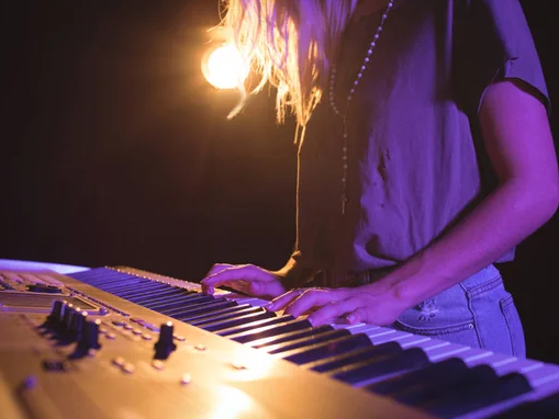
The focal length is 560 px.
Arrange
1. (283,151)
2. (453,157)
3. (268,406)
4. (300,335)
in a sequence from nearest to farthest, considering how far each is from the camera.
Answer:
(268,406) < (300,335) < (453,157) < (283,151)

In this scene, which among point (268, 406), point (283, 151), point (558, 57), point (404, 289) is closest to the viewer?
point (268, 406)

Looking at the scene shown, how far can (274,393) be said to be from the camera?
0.48 meters

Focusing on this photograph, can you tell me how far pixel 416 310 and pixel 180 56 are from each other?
2.90 meters

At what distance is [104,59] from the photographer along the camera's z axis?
3.48 meters

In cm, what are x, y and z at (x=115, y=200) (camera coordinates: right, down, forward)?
(-102, -6, 351)

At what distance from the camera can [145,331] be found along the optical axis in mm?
749

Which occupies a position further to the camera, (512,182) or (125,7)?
(125,7)

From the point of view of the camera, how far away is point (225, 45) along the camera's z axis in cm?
255

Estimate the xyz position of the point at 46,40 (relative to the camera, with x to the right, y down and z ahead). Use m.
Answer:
(-1.38, -1.01, 3.35)

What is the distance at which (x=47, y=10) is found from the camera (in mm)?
3354

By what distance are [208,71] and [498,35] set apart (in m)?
1.94

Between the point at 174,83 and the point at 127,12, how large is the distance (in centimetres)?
52

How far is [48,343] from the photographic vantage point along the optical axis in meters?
0.63

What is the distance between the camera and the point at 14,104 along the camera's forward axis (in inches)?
130

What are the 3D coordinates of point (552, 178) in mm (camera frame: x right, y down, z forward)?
(466, -53, 961)

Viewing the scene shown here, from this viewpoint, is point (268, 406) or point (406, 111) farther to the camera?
point (406, 111)

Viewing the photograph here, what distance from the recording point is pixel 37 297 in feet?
3.25

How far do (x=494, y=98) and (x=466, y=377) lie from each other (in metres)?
0.63

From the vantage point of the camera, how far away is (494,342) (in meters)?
1.02

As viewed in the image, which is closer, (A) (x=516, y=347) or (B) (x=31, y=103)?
(A) (x=516, y=347)

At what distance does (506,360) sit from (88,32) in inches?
135

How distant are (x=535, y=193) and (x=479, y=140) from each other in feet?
0.71
